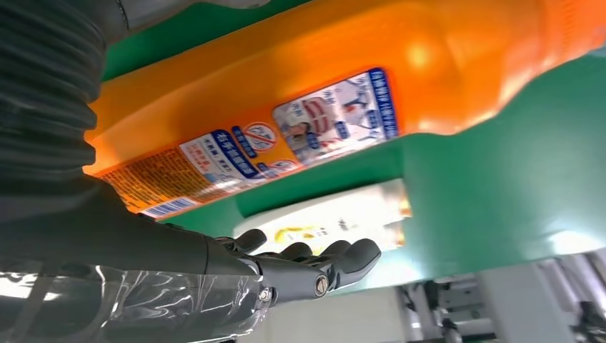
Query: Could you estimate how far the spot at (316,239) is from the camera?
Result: 344 millimeters
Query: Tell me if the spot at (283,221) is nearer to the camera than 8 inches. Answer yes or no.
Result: no
